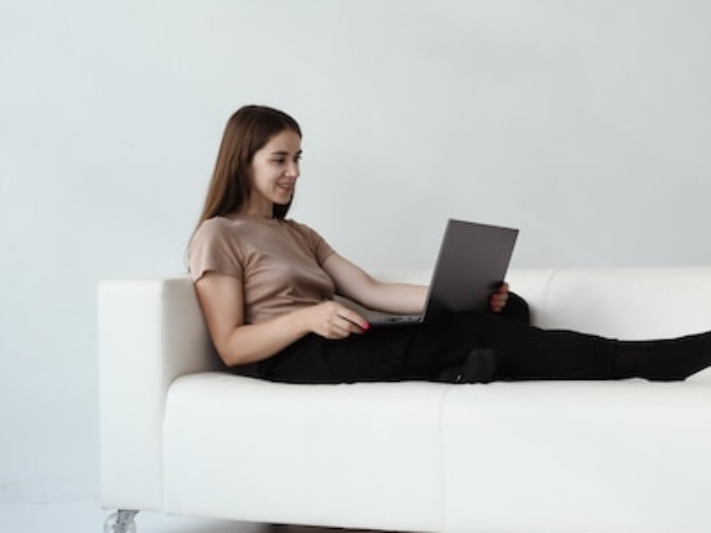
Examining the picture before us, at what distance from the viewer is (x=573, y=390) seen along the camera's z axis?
2875mm

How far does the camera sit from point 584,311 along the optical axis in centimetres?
350

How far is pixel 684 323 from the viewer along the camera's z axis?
3.41m

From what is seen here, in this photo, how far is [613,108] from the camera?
13.6 feet

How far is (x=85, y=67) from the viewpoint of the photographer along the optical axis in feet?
13.9

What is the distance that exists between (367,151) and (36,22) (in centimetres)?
108

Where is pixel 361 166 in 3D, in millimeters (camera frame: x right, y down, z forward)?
(19, -306, 4216)

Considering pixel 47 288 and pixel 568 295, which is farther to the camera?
pixel 47 288

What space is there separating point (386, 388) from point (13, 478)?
1.63 m

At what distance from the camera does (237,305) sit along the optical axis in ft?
11.1

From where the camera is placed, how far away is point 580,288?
3.51 metres

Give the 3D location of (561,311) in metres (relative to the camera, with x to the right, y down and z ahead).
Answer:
(0.52, 0.11, 3.52)

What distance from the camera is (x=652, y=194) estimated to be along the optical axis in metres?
4.14

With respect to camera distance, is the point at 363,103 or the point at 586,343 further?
the point at 363,103

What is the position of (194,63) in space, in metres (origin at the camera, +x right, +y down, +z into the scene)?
(-0.49, -0.62, 4.24)

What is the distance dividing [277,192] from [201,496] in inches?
32.2

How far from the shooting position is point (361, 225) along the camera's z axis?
13.9ft

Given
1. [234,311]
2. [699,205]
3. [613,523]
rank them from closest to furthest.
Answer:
[613,523] → [234,311] → [699,205]

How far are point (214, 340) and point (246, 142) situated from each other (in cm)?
52

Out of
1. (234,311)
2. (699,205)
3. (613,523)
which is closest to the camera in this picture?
(613,523)

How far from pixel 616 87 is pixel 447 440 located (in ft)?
5.34

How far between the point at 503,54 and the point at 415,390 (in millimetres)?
1513

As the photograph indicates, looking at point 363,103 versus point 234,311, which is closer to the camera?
point 234,311
